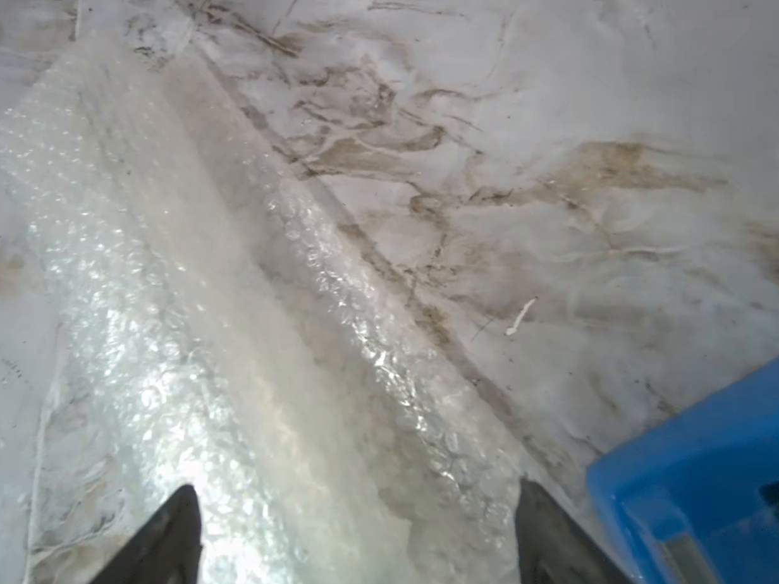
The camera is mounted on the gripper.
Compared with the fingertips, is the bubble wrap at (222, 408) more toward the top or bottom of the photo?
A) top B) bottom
A)
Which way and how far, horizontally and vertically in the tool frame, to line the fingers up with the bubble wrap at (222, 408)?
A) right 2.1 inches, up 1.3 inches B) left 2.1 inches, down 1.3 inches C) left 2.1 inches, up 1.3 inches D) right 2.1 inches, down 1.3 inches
B)
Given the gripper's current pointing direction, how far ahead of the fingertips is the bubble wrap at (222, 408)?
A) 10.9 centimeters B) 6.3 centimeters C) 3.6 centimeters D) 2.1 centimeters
B)
